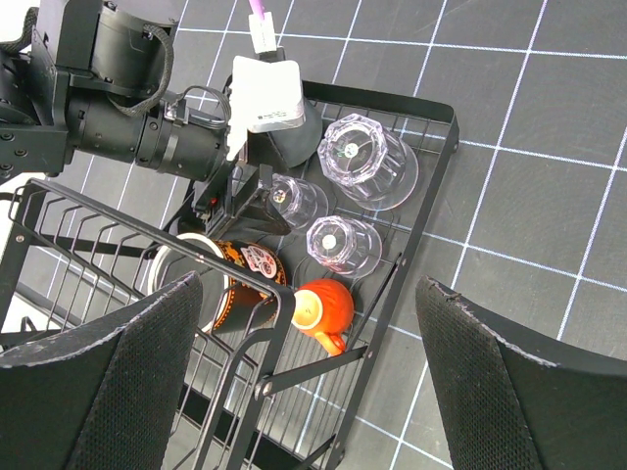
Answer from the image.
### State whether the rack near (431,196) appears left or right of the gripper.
Right

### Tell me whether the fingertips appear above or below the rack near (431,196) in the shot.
Below

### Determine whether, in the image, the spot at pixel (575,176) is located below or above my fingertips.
Above

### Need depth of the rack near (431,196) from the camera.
38.1 centimeters

